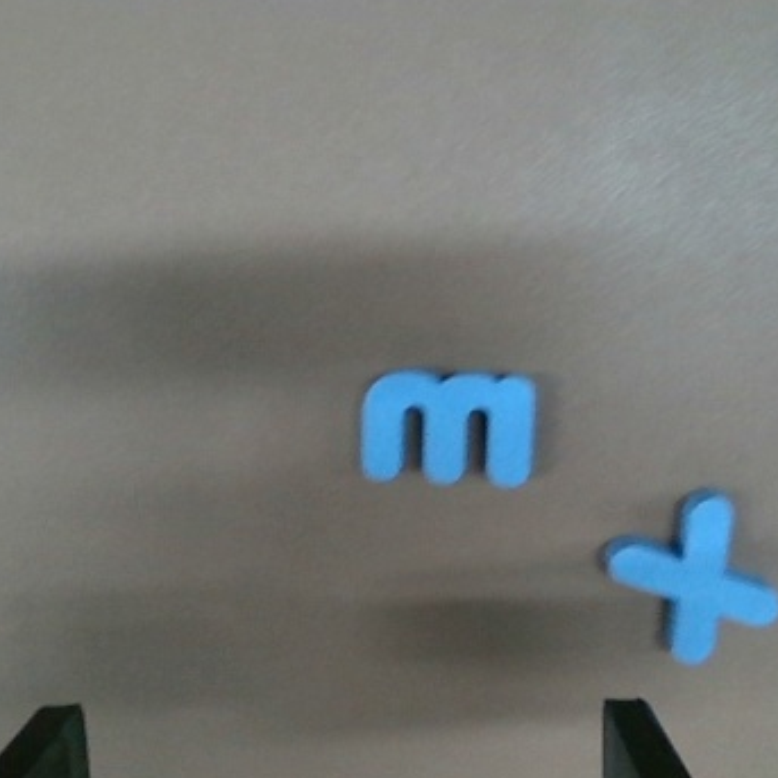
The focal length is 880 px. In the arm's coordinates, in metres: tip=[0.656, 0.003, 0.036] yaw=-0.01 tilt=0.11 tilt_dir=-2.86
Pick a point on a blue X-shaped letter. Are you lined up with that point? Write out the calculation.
Blue X-shaped letter: at (688, 572)
Where the gripper would land: (373, 629)
Gap right in the picture ≈ 0.070 m
Gap up in the picture ≈ 0.017 m
Picture right, in the arm's axes = (cos(yaw), sin(yaw)) = (cos(-0.01), sin(-0.01)) = (1.000, -0.010)
Picture up, in the arm's axes = (-sin(yaw), cos(yaw)) = (0.010, 1.000)
Move = gap right × picture right + gap up × picture up = 0.070 × (1.000, -0.010) + 0.017 × (0.010, 1.000) = (0.070, 0.016) m
Target = tip + move = (0.656, 0.003) + (0.070, 0.016) = (0.726, 0.019) m
Distance to move = √(0.070² + 0.016²) = 0.072 m
Lined up (within 0.02 m)? 0.072 ≥ 0.02, so no
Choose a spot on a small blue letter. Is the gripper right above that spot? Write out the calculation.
Small blue letter: at (447, 402)
Where the gripper would land: (373, 629)
Gap right in the picture ≈ 0.017 m
Gap up in the picture ≈ 0.054 m
Picture right, in the arm's axes = (cos(yaw), sin(yaw)) = (cos(-0.01), sin(-0.01)) = (1.000, -0.010)
Picture up, in the arm's axes = (-sin(yaw), cos(yaw)) = (0.010, 1.000)
Move = gap right × picture right + gap up × picture up = 0.017 × (1.000, -0.010) + 0.054 × (0.010, 1.000) = (0.018, 0.054) m
Target = tip + move = (0.656, 0.003) + (0.018, 0.054) = (0.674, 0.057) m
Distance to move = √(0.018² + 0.054²) = 0.057 m
Lined up (within 0.02 m)? 0.057 ≥ 0.02, so no
